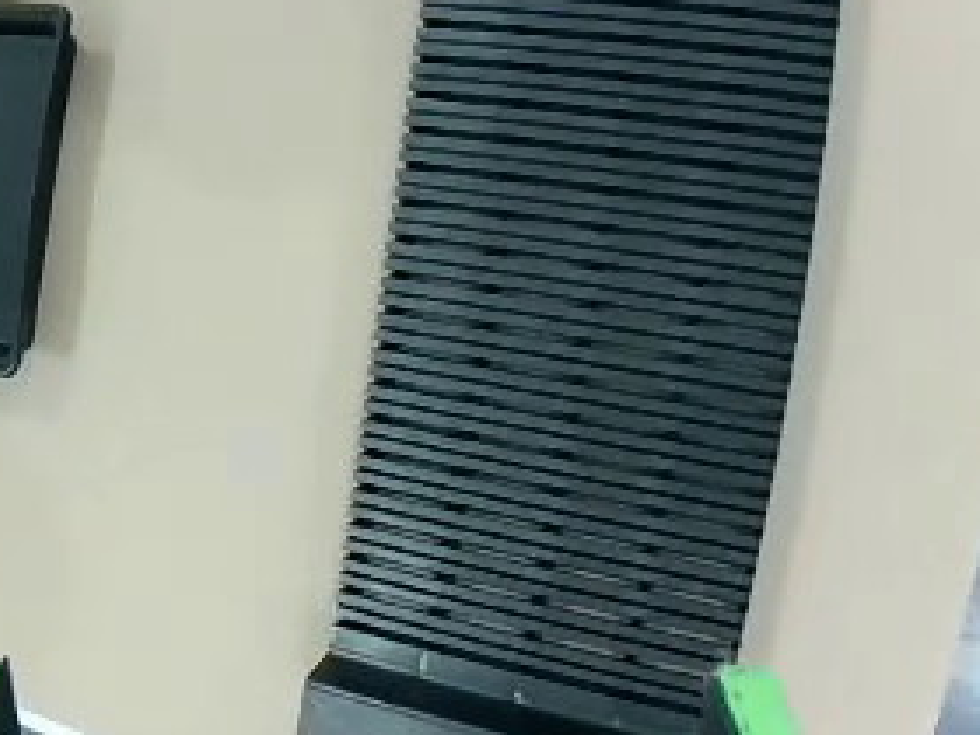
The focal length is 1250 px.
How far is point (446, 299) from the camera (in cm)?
53.4
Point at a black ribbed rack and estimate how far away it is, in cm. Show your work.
Position in the image: (607, 190)
Edges: (397, 209), (806, 266)
Apparent size = √((806 - 397)² + (266 - 209)²) = 413 px
Real size ≈ 17.6 cm
Distance = focal length · real size / apparent size = 1250 · 17.6 / 413 = 53.3 cm
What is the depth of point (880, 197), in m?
0.48
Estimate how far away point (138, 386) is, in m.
0.62
